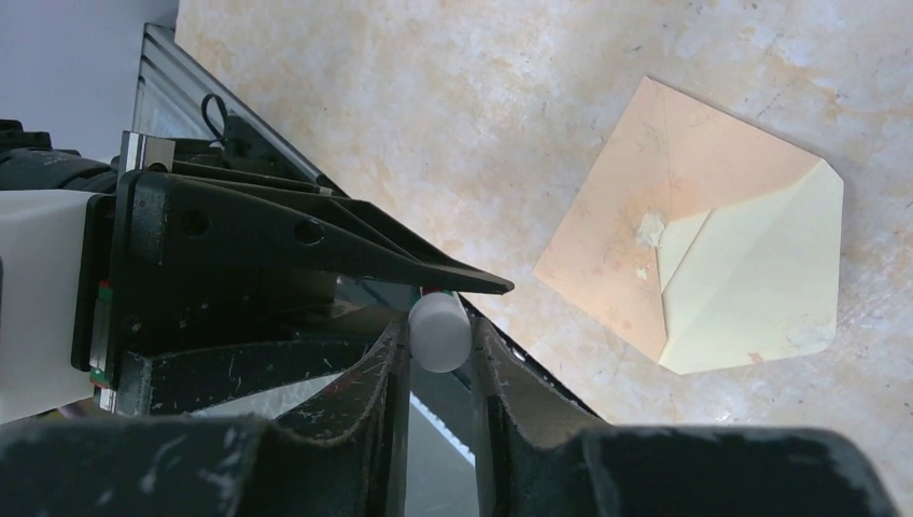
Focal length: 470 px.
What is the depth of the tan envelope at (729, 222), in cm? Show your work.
Real size ≈ 16.0 cm
Endpoints: (652, 358), (777, 139)
Apparent size = sqrt((777 - 652)^2 + (358 - 139)^2) = 252 px
Depth = focal length * real size / apparent size = 470 * 16.0 / 252 = 29.8 cm
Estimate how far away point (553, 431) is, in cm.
6.6
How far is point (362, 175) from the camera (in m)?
0.450
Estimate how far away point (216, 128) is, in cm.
55.3
